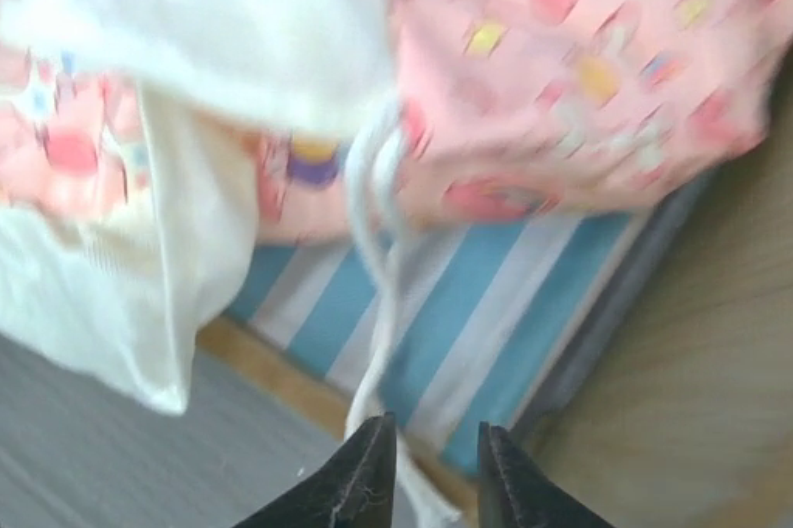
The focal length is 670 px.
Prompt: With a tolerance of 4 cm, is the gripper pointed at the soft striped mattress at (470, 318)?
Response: No.

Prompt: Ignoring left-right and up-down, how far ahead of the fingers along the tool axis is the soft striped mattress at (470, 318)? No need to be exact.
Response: 11 cm.

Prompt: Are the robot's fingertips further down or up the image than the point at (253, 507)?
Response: Up.

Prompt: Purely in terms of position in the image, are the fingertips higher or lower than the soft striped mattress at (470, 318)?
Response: Lower.

